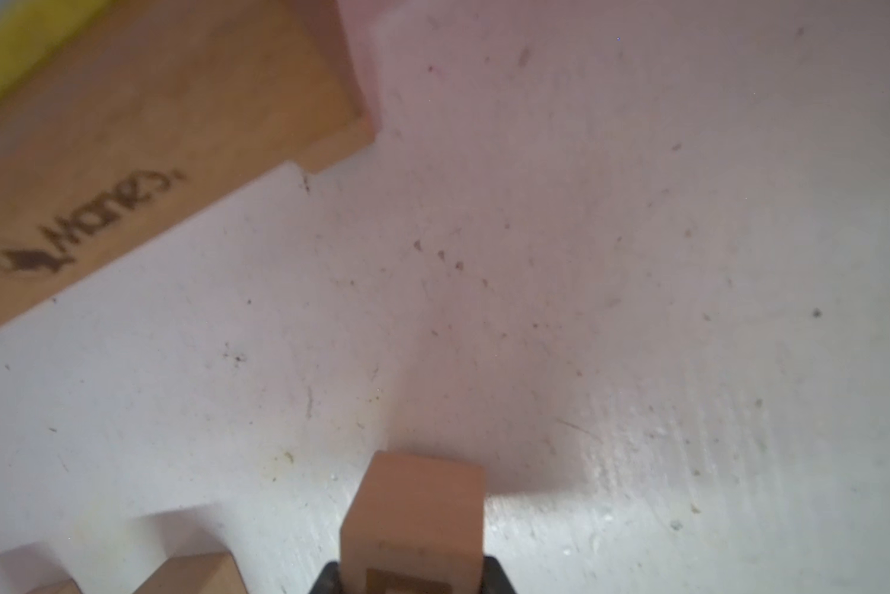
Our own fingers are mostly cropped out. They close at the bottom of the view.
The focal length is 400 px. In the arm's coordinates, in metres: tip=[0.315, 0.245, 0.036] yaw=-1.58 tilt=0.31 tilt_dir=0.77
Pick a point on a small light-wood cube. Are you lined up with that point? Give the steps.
Small light-wood cube: at (411, 538)
Where the gripper would land: (419, 581)
Offset right in the picture: about 0.001 m
Offset up in the picture: about 0.017 m
Picture right, in the arm's axes = (cos(yaw), sin(yaw)) = (cos(-1.58), sin(-1.58)) = (-0.009, -1.000)
Picture up, in the arm's axes = (-sin(yaw), cos(yaw)) = (1.000, -0.009)
Move = offset right * picture right + offset up * picture up = 0.001 * (-0.009, -1.000) + 0.017 * (1.000, -0.009) = (0.017, -0.001) m
Goal = tip + move = (0.315, 0.245) + (0.017, -0.001) = (0.332, 0.244) m
Distance to move = sqrt(0.017^2 + (-0.001)^2) = 0.017 m
Lined up (within 0.02 m)? 0.017 < 0.02, so yes
